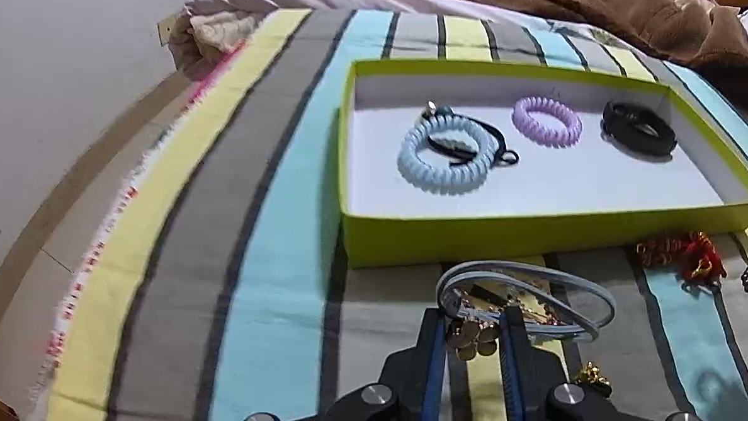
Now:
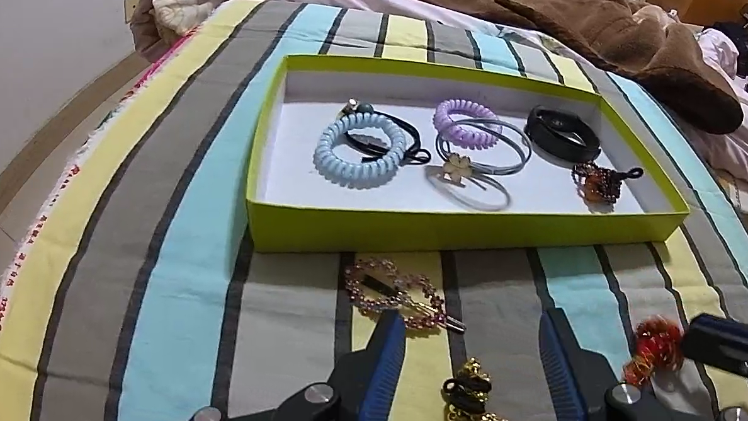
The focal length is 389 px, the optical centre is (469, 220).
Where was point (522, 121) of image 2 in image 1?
[598, 117]
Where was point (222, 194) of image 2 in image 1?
[303, 209]
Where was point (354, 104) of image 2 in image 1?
[432, 108]
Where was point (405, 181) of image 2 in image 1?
[497, 184]
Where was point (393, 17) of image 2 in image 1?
[448, 19]
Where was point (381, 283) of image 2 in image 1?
[489, 293]
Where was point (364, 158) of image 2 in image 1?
[452, 163]
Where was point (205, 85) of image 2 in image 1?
[266, 97]
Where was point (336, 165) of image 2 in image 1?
[425, 172]
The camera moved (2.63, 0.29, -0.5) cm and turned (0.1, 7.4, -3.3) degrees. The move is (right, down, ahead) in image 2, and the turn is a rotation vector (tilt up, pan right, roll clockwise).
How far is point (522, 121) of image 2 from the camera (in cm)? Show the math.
In image 1: (598, 117)
Lens distortion: too large to triangulate
Depth ~ 31.7 cm
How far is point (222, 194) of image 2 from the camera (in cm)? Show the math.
In image 1: (303, 209)
Lens distortion: too large to triangulate
Depth ~ 18.0 cm
